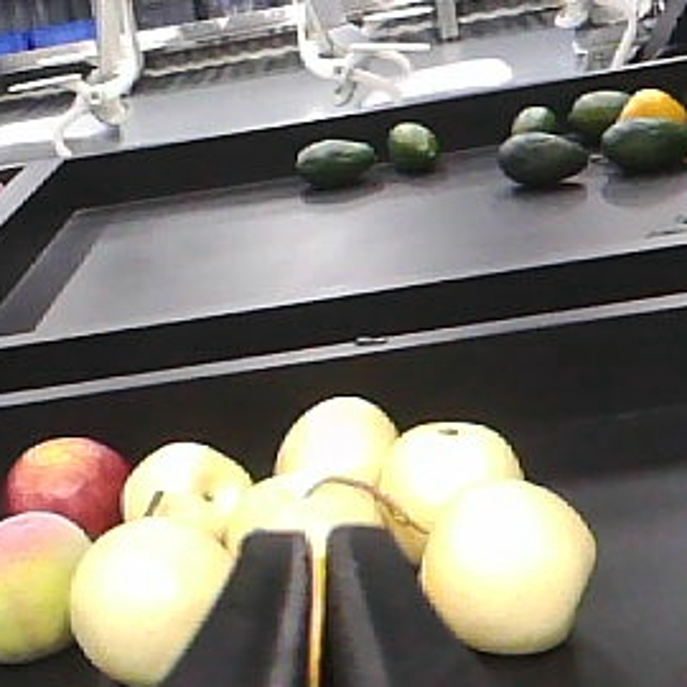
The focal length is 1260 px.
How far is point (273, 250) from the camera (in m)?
1.322
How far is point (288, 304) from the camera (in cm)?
92.9
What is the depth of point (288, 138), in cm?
162.1
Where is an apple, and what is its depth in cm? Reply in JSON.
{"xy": [16, 568], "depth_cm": 65.5}
